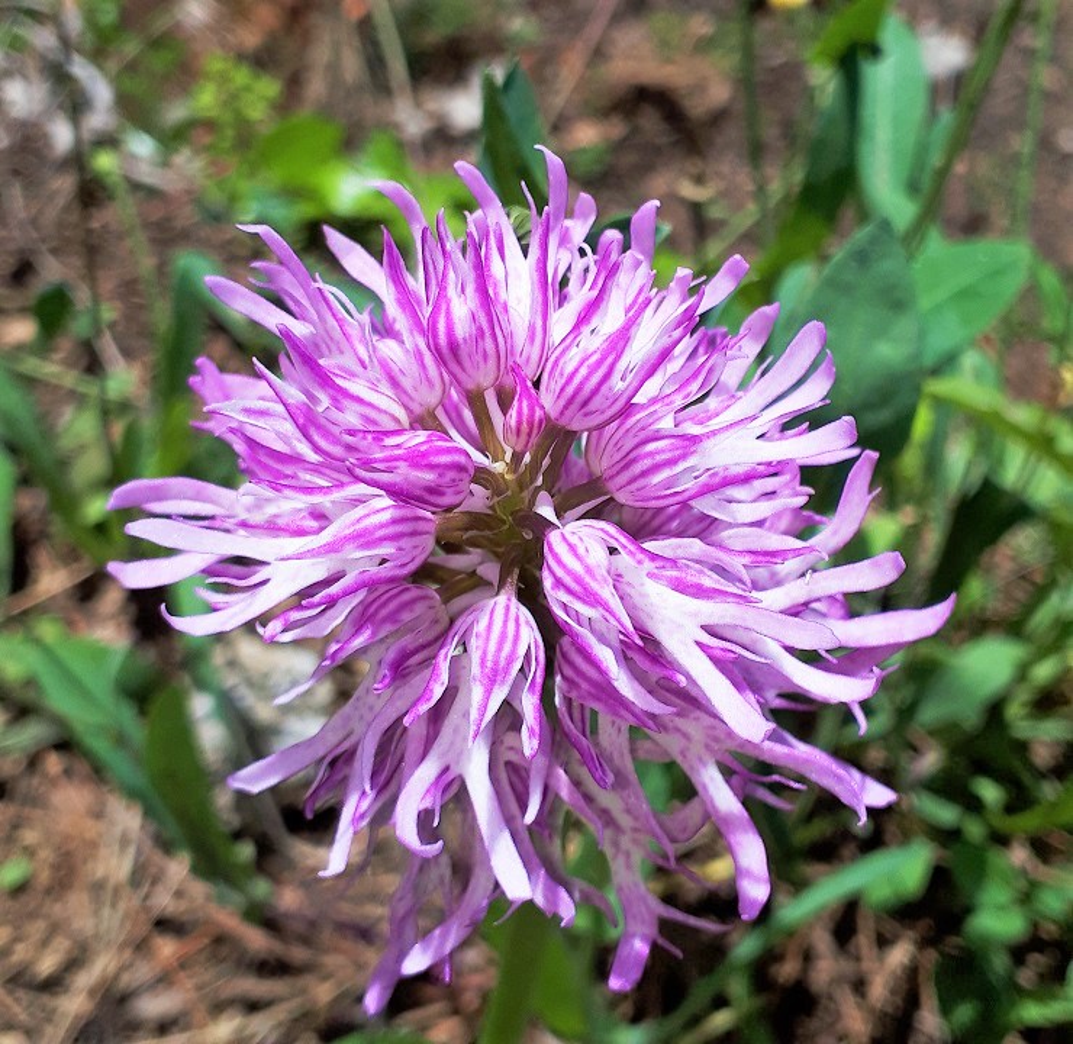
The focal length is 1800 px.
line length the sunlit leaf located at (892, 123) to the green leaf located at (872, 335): 8.1 cm
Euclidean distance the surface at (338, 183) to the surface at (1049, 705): 15.6 cm
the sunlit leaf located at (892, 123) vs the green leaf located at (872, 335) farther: the sunlit leaf
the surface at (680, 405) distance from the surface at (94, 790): 14.8 cm
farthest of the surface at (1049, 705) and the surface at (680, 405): the surface at (1049, 705)
